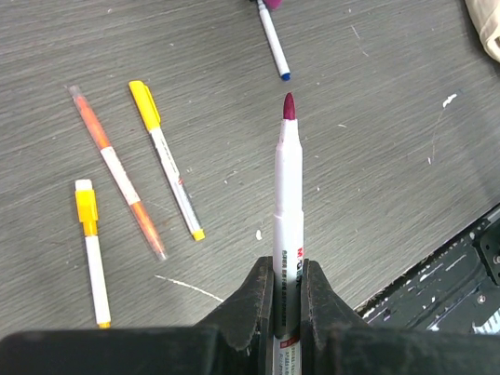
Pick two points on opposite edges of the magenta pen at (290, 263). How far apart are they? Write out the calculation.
True size ~ 1.0 cm
Opposite edges: (273, 263), (303, 263)
Size in the image = 303 - 273 = 30 px
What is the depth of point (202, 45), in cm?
33.4
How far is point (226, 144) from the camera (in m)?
0.34
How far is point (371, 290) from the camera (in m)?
0.39
